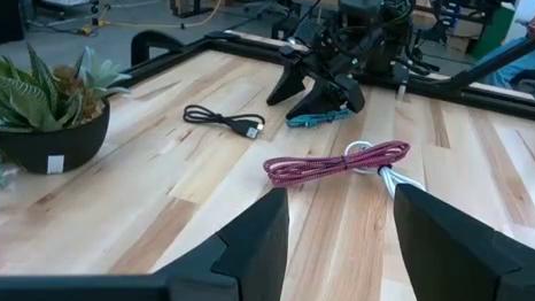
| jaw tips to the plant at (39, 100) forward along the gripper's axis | 20 centimeters |
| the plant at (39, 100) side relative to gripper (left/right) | Left |
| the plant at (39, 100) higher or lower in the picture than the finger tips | Higher |
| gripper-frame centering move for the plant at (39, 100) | Left by 23 centimeters / down by 2 centimeters |
